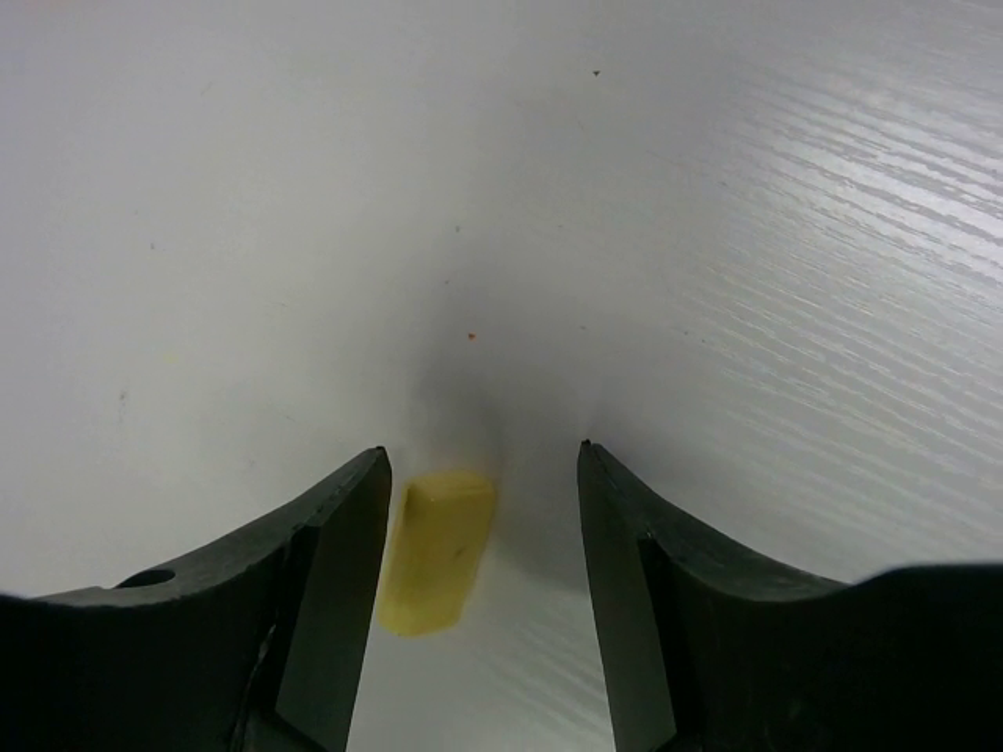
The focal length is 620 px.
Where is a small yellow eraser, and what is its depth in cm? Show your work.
Position in the image: (436, 552)
Endpoints: (412, 636), (457, 469)
Size in pixels = √((457 - 412)² + (636 - 469)²) = 173 px
True size ≈ 4.3 cm
Depth = focal length · true size / size in pixels = 620 · 4.3 / 173 = 15.4 cm
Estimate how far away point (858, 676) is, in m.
0.038
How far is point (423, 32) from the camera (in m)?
0.148
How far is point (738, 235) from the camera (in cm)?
13.4
